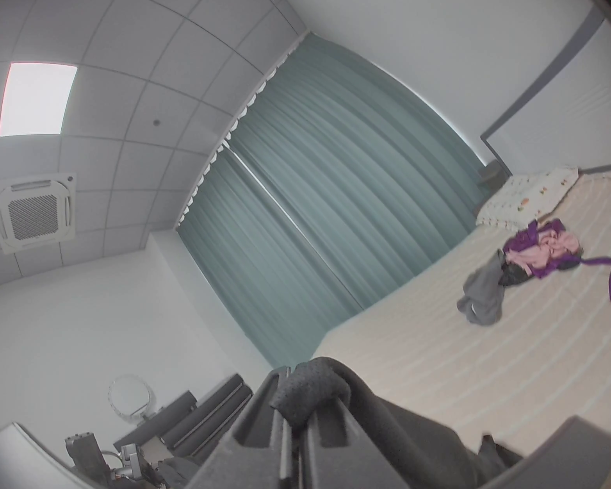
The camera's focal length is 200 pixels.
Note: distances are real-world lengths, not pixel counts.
As the crow flies, the spot at (219, 268) to the spot at (234, 338) is 3 ft.
Measured point to point, the spot at (254, 219) and the spot at (250, 354) are 6 ft apart.
From where the picture was taken, the spot at (250, 354) is about 8 ft away.
